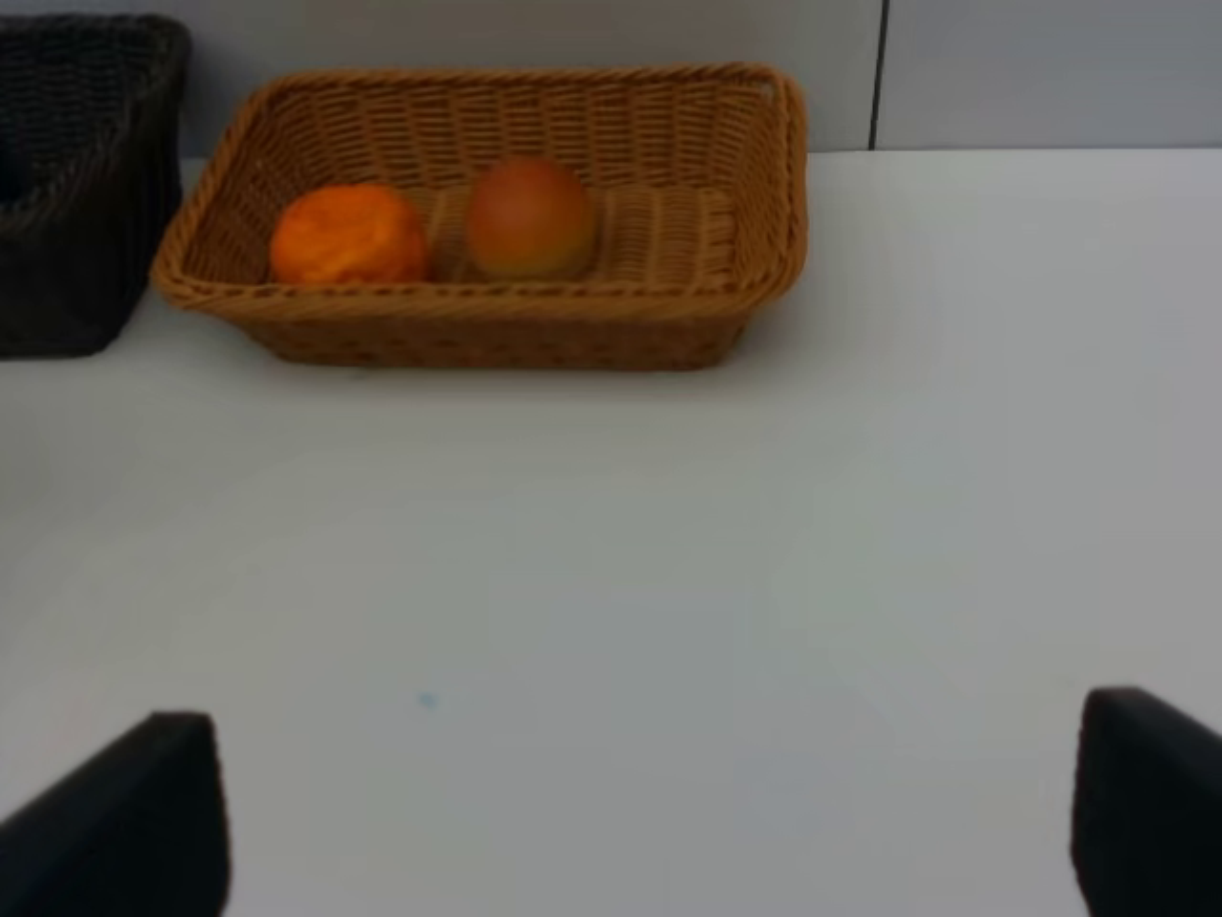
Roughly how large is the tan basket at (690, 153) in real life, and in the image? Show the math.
Actual span ≈ 29.0 cm
Edge pixels: (178, 216), (804, 216)
Apparent span = 804 - 178 = 626 px
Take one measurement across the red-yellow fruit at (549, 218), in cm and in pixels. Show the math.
Actual span ≈ 6.3 cm
Edge pixels: (466, 218), (594, 218)
Apparent span = 594 - 466 = 128 px
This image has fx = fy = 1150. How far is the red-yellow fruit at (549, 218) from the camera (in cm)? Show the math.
Distance from the camera = focal length * actual span / apparent span = 1150 * 6.3 / 128 = 56.6 cm
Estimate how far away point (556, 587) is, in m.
0.470
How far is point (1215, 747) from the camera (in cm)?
10.1
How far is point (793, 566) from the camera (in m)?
0.466
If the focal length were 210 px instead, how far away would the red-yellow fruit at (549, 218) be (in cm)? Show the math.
Distance from the camera = focal length * actual span / apparent span = 210 * 6.3 / 128 = 10.3 cm
